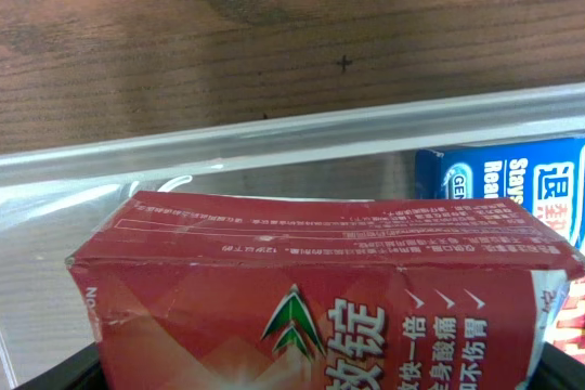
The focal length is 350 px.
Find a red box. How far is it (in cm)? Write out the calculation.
Location: (257, 294)
Edge pixels: (80, 289), (562, 295)
Span in pixels = √((562 − 80)² + (295 − 289)²) = 482 px
Physical span ≈ 7.9 cm
Depth = focal length × physical span ÷ span in pixels = 350 × 7.9 ÷ 482 = 5.7 cm
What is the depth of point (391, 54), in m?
0.137
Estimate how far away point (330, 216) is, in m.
0.076
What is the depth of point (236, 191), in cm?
14.4
